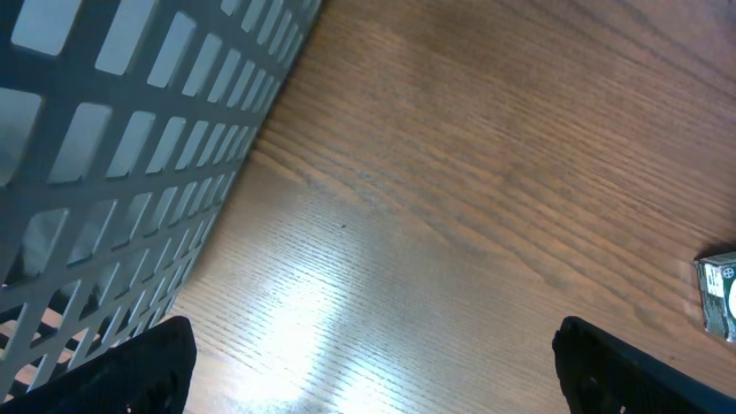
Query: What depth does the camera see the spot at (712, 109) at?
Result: 0.294 m.
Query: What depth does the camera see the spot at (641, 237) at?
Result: 0.308 m.
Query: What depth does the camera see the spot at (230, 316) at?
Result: 0.342 m.
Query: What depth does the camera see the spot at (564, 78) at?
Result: 0.299 m.
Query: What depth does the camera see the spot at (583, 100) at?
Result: 0.300 m.
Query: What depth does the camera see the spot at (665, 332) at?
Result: 0.315 m.
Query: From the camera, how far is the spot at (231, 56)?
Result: 0.180 m.
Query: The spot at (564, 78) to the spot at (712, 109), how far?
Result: 0.119 m.
